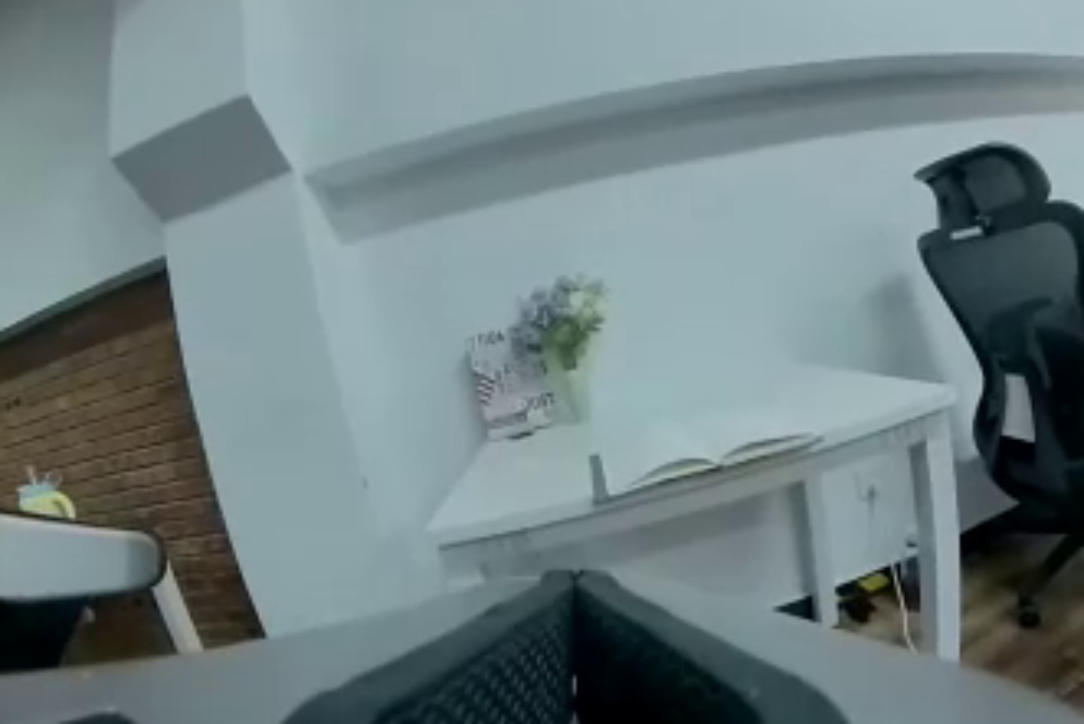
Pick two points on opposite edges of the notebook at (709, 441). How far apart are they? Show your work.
Physical span: about 28.7 cm
Opposite edges: (604, 466), (789, 423)
Span in pixels = sqrt((789 - 604)^2 + (466 - 423)^2) = 190 px
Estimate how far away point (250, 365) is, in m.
1.034
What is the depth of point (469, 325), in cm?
121.7
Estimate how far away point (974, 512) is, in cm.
123.6
